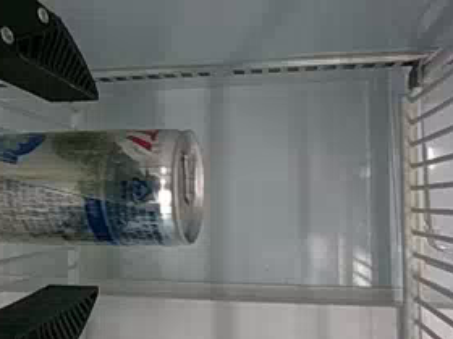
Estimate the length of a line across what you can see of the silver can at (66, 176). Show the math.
Real size ≈ 4.8 cm
Edges: (66, 133), (66, 242)
Apparent size = 242 - 133 = 109 px
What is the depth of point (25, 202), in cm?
14.4
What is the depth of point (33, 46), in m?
0.128
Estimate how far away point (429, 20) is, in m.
0.207
